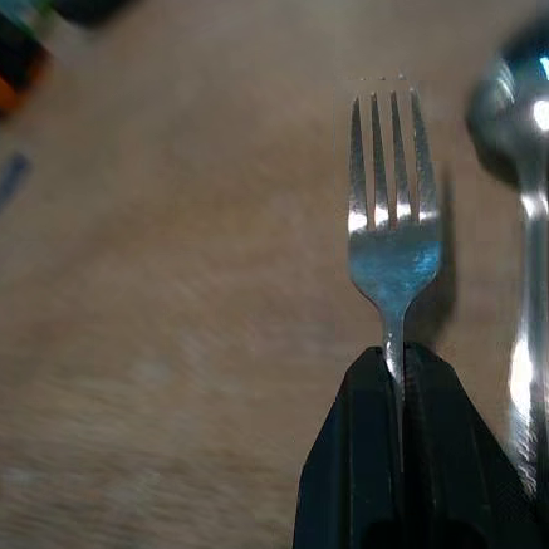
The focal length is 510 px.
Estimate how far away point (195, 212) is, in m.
0.200
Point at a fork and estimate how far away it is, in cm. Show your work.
Position in the image: (395, 248)
Edge pixels: (351, 273), (436, 273)
Span in pixels = 436 - 351 = 85 px
True span ≈ 1.9 cm
Distance from the camera = focal length · true span / span in pixels = 510 · 1.9 / 85 = 11.4 cm
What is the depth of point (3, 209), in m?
0.348
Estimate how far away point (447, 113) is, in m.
0.144
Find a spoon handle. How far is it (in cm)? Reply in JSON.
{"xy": [532, 427], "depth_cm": 9.6}
